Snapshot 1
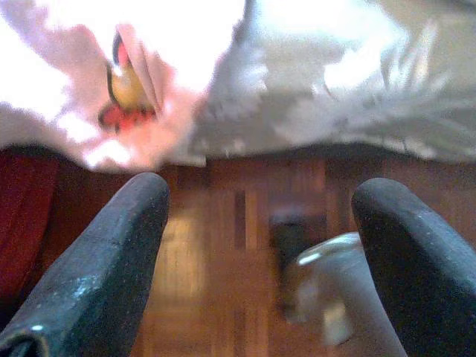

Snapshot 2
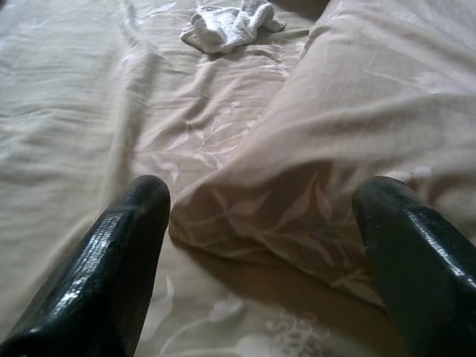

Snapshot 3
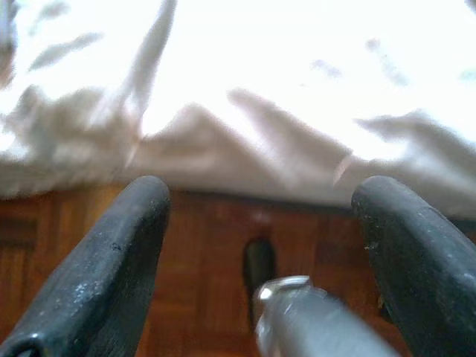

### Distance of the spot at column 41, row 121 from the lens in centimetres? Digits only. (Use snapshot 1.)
23.8

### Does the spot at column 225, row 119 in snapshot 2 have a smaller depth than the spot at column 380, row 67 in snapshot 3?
no

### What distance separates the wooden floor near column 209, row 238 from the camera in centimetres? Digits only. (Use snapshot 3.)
69.7

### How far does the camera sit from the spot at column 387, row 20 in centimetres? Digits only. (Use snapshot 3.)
20.7

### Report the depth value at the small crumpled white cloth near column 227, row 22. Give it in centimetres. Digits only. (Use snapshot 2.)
51.5

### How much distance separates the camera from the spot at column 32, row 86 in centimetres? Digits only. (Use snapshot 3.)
21.4

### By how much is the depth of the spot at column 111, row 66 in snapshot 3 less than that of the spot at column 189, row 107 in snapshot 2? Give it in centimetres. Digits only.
18.5

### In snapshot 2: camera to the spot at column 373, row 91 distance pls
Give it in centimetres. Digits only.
25.3

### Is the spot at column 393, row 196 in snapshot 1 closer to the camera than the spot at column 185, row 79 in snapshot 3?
yes

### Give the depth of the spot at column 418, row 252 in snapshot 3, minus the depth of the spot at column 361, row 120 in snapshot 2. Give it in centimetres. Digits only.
-15.8

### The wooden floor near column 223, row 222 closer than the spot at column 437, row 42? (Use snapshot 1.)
no

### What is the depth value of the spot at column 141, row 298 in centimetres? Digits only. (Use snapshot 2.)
7.5

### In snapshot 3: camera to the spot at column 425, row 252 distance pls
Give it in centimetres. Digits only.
6.5

